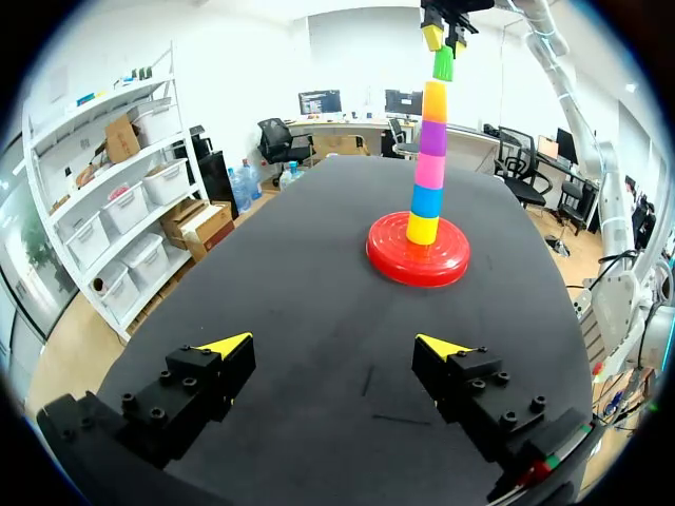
- estimated depth of the surface at (223, 127): 1.805 m
- distance from camera to the surface at (469, 256): 0.342 m
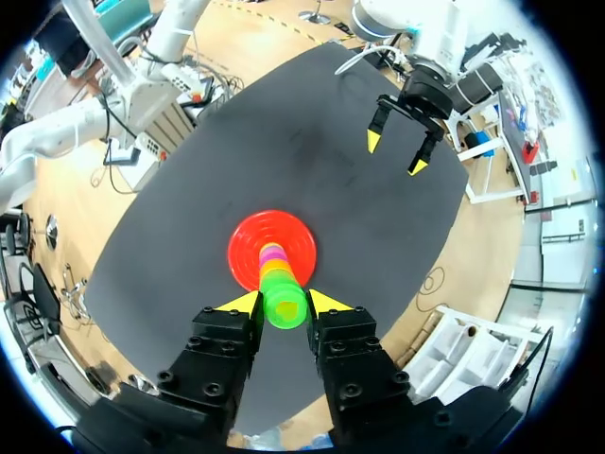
- estimated depth of the surface at (145, 129): 0.422 m
- distance from camera to the surface at (263, 106): 0.406 m
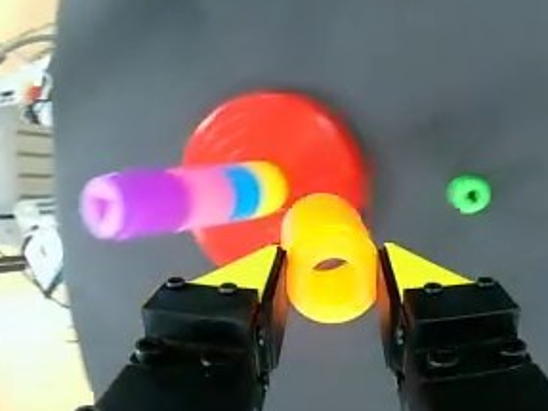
- estimated depth of the surface at (442, 136): 0.314 m
- distance from camera to the surface at (86, 148): 0.471 m
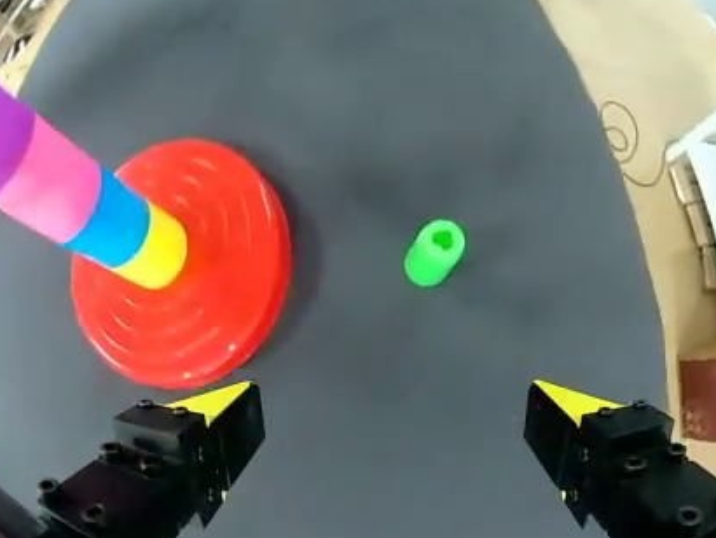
- estimated depth of the surface at (182, 259): 0.211 m
- distance from camera to the surface at (680, 245): 1.009 m
